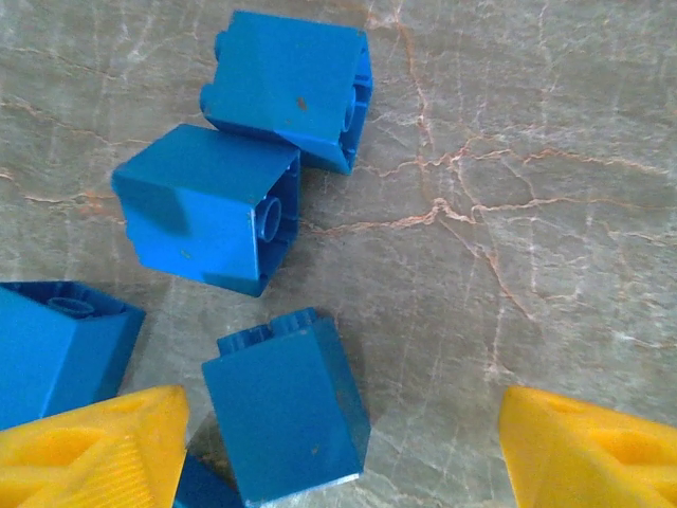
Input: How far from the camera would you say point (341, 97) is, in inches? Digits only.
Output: 4.2
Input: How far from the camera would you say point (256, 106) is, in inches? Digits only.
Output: 4.3
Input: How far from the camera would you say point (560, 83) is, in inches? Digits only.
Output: 5.1
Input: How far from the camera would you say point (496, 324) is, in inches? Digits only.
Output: 5.0
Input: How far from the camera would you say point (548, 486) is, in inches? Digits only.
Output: 2.9
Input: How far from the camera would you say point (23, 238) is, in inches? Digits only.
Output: 6.0
